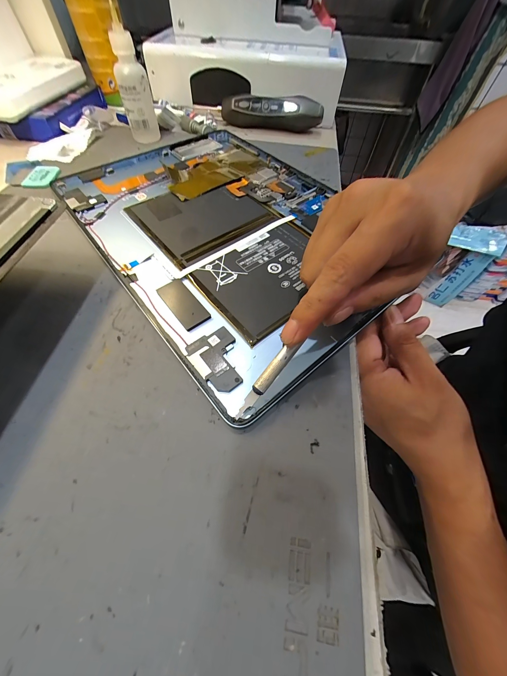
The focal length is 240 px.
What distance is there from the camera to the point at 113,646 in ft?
0.30

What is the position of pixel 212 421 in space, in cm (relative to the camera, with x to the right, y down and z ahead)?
(-2.3, 4.6, 13.6)

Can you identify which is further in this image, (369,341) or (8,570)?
(369,341)

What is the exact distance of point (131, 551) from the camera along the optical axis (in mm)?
105

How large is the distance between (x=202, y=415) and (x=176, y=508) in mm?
43

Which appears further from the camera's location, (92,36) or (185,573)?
(92,36)

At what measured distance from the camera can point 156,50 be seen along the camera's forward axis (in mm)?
341

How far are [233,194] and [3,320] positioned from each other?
217mm

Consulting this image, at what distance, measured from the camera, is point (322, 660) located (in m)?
0.09

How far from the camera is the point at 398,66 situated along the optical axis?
38.94 inches

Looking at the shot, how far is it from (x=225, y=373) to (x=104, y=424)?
7.1 centimetres

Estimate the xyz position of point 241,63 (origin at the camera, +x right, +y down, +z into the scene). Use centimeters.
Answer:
(-1.7, -38.7, 34.5)

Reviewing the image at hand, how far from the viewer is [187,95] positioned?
378 millimetres

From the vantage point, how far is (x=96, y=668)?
88 mm

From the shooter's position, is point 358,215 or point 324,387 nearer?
point 358,215

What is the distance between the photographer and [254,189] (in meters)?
0.26

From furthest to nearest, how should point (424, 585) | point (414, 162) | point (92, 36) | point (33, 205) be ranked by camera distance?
point (414, 162) > point (92, 36) > point (424, 585) > point (33, 205)

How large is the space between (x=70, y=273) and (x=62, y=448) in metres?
0.14

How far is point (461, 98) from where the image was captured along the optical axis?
0.88 m

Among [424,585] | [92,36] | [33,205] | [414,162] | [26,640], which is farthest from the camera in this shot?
[414,162]

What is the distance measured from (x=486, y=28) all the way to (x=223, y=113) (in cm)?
110.0

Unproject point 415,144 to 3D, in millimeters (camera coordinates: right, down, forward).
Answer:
(749, -895, 1131)

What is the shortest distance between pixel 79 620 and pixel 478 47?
152.6cm
